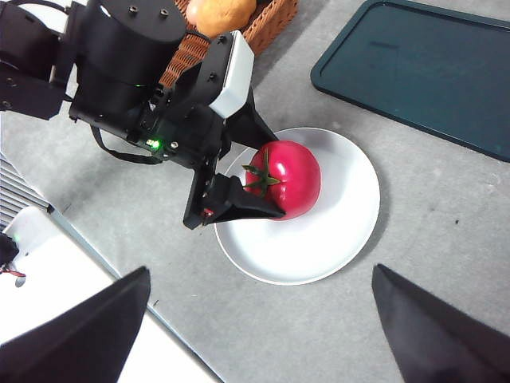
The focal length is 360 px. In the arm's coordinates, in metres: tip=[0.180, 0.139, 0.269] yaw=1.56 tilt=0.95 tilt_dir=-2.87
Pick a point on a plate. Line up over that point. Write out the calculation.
Plate: pixel (300, 250)
Where the gripper would land: (360, 355)
Error right in the picture ≈ -0.047 m
Error up in the picture ≈ 0.099 m
Picture right, in the arm's axes = (cos(yaw), sin(yaw)) = (cos(1.56), sin(1.56)) = (0.011, 1.000)
Picture up, in the arm's axes = (-sin(yaw), cos(yaw)) = (-1.000, 0.011)
Move = error right · picture right + error up · picture up = -0.047 · (0.011, 1.000) + 0.099 · (-1.000, 0.011) = (-0.100, -0.046) m
New position = tip + move = (0.180, 0.139) + (-0.100, -0.046) = (0.080, 0.093) m
Length of the move = √((-0.100)² + (-0.046)²) = 0.110 m
Lined up before moving (within 0.02 m)? 0.110 ≥ 0.02, so no
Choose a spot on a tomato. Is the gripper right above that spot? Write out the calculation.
Tomato: pixel (282, 171)
Where the gripper would land: (360, 355)
Error right in the picture ≈ -0.038 m
Error up in the picture ≈ 0.146 m
Picture right, in the arm's axes = (cos(yaw), sin(yaw)) = (cos(1.56), sin(1.56)) = (0.011, 1.000)
Picture up, in the arm's axes = (-sin(yaw), cos(yaw)) = (-1.000, 0.011)
Move = error right · picture right + error up · picture up = -0.038 · (0.011, 1.000) + 0.146 · (-1.000, 0.011) = (-0.146, -0.036) m
New position = tip + move = (0.180, 0.139) + (-0.146, -0.036) = (0.034, 0.103) m
Length of the move = √((-0.146)² + (-0.036)²) = 0.150 m
Lined up (within 0.02 m)? 0.150 ≥ 0.02, so no
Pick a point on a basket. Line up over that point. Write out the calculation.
Basket: pixel (272, 17)
Where the gripper would land: (360, 355)
Error right in the picture ≈ -0.054 m
Error up in the picture ≈ 0.409 m
Picture right, in the arm's axes = (cos(yaw), sin(yaw)) = (cos(1.56), sin(1.56)) = (0.011, 1.000)
Picture up, in the arm's axes = (-sin(yaw), cos(yaw)) = (-1.000, 0.011)
Move = error right · picture right + error up · picture up = -0.054 · (0.011, 1.000) + 0.409 · (-1.000, 0.011) = (-0.410, -0.050) m
New position = tip + move = (0.180, 0.139) + (-0.410, -0.050) = (-0.230, 0.089) m
Length of the move = √((-0.410)² + (-0.050)²) = 0.413 m
Lined up before moving (within 0.02 m)? 0.413 ≥ 0.02, so no
